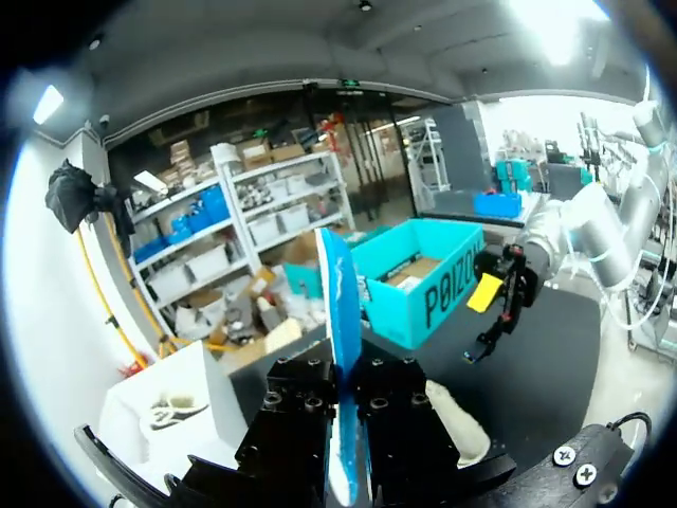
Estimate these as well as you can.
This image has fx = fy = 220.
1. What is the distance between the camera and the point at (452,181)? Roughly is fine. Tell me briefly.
The camera is separated from the point at (452,181) by 160 cm.
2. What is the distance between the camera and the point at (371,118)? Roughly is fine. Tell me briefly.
The camera is separated from the point at (371,118) by 333 cm.
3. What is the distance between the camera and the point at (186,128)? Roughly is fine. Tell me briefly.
The camera is separated from the point at (186,128) by 216 cm.
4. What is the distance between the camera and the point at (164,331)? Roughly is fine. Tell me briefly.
The camera is separated from the point at (164,331) by 159 cm.
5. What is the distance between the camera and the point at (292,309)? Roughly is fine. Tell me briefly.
The camera is separated from the point at (292,309) by 178 cm.
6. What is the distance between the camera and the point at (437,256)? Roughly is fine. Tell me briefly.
The camera is separated from the point at (437,256) by 77 cm.
